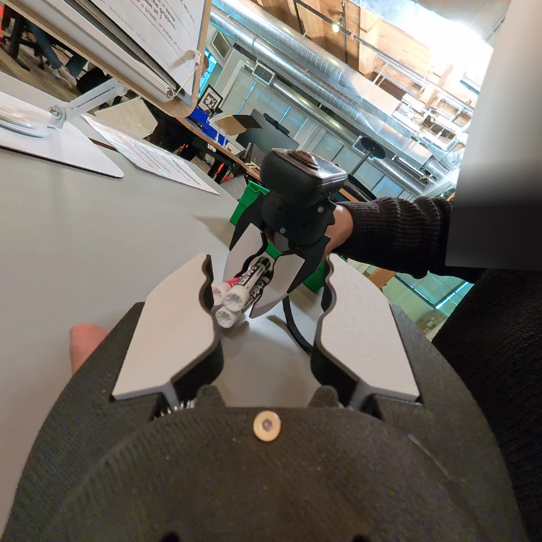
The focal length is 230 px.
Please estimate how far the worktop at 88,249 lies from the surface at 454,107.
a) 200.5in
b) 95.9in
a
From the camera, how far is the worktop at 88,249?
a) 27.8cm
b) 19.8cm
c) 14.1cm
b
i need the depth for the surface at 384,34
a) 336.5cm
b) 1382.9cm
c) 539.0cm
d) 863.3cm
a
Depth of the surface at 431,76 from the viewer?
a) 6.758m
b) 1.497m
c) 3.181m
c
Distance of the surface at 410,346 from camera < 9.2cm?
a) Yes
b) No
a
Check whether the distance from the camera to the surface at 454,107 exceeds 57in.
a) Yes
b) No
a
